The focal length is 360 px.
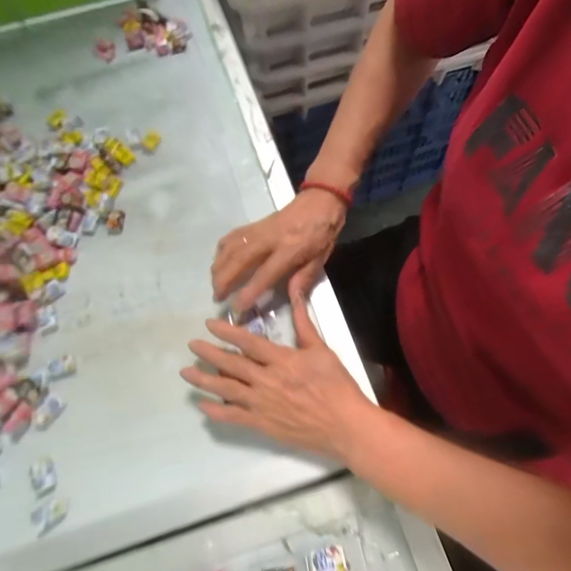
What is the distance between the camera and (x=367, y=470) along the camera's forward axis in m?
0.26

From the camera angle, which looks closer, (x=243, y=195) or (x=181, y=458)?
(x=181, y=458)

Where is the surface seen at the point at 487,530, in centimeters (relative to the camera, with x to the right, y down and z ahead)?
(12.2, 14.8, 21.9)

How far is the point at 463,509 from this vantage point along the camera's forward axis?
22.9 centimetres

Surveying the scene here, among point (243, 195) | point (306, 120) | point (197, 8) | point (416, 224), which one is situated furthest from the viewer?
point (306, 120)

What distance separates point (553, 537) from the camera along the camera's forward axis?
201 millimetres

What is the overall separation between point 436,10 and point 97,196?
0.38 meters

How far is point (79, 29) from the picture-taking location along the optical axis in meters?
0.58

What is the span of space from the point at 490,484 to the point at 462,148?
0.702 feet

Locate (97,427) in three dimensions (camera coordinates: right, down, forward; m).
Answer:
(-0.171, 0.129, 0.331)

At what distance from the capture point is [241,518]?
0.988 feet

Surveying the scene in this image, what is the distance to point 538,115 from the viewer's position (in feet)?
0.62

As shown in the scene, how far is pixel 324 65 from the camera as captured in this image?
68.2cm

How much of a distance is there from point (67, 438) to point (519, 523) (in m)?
0.35

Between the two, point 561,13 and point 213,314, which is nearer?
point 561,13

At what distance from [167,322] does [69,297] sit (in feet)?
0.38

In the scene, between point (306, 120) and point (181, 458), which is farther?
point (306, 120)

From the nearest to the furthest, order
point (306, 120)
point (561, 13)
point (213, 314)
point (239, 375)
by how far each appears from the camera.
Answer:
1. point (561, 13)
2. point (239, 375)
3. point (213, 314)
4. point (306, 120)

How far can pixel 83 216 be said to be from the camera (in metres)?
0.42

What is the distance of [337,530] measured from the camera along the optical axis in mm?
291

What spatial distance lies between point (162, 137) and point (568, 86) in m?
0.43

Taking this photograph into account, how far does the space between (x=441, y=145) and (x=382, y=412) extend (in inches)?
43.61

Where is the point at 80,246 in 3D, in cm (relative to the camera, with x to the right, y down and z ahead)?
(-23.4, -4.5, 41.5)
